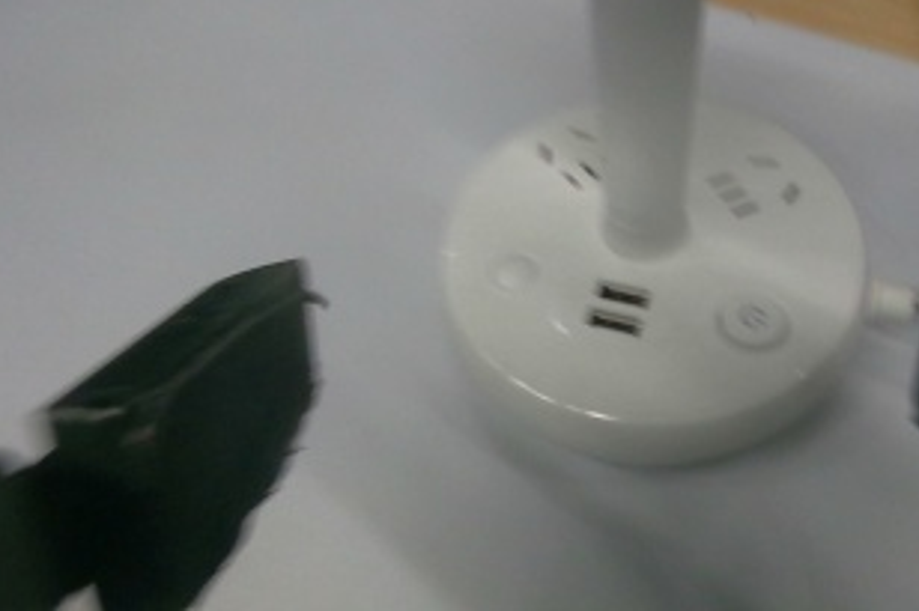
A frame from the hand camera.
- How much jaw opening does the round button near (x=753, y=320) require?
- About 0.6 inches
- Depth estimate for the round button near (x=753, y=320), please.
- About 6.2 inches
